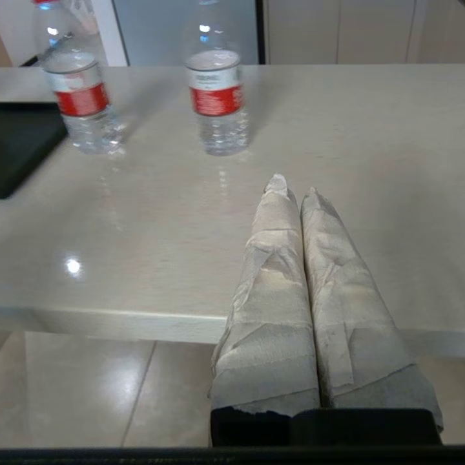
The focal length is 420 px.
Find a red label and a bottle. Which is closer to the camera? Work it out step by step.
Red label: pixel (84, 102), depth: about 51.6 cm
Bottle: pixel (213, 53), depth: about 46.4 cm
Depths: 46.4 < 51.6
Answer: bottle
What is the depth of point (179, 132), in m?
0.61
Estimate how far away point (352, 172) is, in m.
0.51
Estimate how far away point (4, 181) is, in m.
0.50
